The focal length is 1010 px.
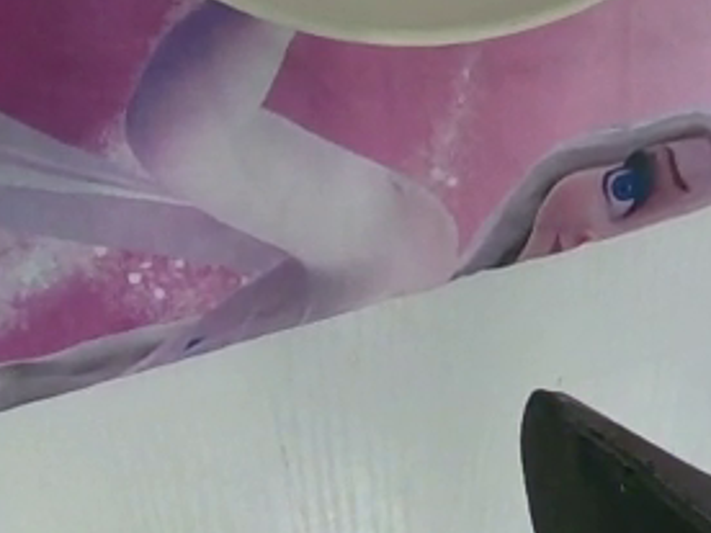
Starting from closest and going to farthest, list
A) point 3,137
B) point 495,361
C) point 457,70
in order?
point 3,137 < point 457,70 < point 495,361

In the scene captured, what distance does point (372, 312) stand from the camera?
9.85 inches

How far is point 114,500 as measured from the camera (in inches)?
9.48

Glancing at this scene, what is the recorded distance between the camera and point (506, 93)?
23.6cm

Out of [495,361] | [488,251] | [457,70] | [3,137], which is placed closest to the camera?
[3,137]

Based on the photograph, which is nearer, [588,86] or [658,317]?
[588,86]

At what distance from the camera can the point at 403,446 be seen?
0.272 metres

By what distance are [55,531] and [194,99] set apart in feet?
0.366

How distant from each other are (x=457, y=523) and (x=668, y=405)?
72 millimetres

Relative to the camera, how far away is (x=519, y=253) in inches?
10.03

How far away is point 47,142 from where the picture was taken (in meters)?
0.197

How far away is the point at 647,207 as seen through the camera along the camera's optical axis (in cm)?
26.6

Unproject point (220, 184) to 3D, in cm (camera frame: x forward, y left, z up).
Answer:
(21.6, 2.9, 1.8)

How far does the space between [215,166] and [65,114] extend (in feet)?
0.112

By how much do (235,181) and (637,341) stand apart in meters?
0.134

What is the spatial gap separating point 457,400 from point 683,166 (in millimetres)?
83

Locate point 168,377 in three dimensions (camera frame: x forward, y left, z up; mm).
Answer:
(233, 44, -26)

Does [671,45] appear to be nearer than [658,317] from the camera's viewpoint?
Yes

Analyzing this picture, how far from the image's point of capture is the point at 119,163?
20.5 cm

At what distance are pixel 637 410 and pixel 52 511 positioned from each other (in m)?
0.170

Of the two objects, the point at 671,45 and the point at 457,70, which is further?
the point at 671,45

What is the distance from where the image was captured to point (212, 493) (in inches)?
9.94

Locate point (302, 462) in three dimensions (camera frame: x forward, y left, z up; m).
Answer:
(0.260, 0.014, -0.051)
